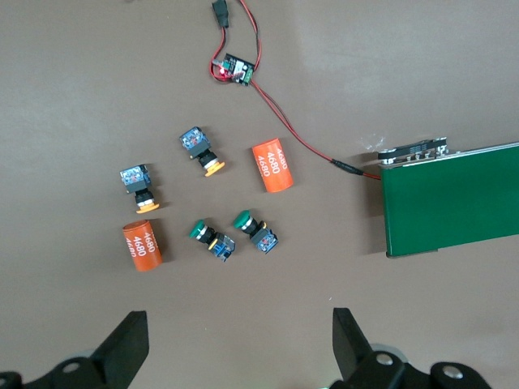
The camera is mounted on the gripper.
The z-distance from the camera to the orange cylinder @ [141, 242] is 53 centimetres.
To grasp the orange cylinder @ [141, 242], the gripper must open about 5 centimetres.
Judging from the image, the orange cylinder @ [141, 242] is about 8 centimetres long.
